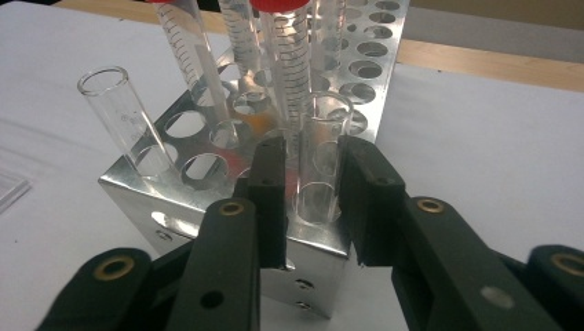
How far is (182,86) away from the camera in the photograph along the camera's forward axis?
289mm

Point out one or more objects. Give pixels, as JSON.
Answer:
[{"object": "open glass tube", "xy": [324, 155]}]

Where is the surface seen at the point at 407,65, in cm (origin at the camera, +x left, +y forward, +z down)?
(-12.0, 30.7, -10.4)

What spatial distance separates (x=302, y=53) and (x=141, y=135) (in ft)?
0.220

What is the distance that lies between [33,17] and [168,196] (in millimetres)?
467

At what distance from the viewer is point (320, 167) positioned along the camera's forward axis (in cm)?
8.8

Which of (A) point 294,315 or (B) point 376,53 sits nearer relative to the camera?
(A) point 294,315

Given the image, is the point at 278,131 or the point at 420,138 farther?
the point at 420,138

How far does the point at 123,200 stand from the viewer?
0.126 meters

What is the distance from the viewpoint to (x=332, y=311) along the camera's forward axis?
14.1 centimetres

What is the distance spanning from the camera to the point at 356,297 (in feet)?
0.514

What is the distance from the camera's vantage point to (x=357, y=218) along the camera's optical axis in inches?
3.30

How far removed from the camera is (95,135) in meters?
0.244

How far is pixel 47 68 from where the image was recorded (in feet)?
1.037

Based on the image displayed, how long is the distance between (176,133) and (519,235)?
203 mm

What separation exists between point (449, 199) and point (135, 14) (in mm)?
494

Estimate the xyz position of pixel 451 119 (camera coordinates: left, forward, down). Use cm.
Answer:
(-13.5, 25.0, -4.0)

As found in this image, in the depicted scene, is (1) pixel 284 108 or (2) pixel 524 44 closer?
(1) pixel 284 108
